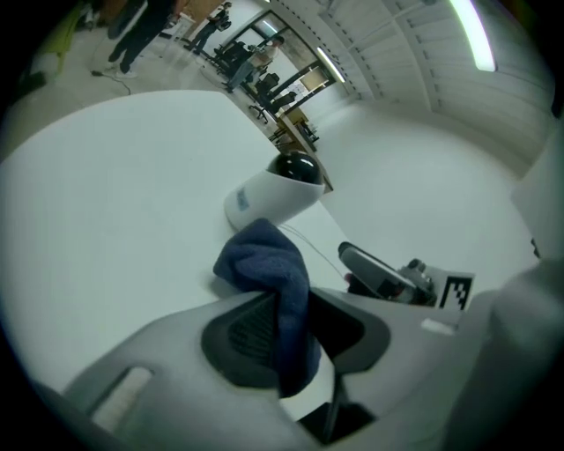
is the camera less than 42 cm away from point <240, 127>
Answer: yes
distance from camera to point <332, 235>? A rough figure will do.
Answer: 49 cm
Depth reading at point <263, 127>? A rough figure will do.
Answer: 276 cm
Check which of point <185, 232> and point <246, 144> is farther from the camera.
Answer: point <246, 144>
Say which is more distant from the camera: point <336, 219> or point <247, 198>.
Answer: point <336, 219>
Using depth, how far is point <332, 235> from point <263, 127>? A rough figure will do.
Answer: 337 cm
